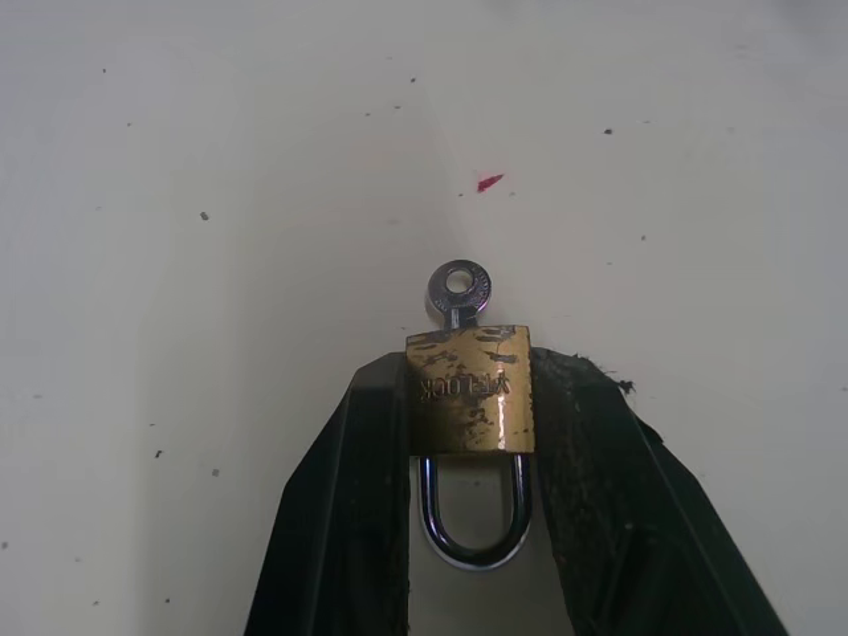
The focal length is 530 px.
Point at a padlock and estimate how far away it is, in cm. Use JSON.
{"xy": [469, 384], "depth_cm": 9.0}
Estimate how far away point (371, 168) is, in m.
0.136
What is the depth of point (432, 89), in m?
0.143
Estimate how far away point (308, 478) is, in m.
0.068
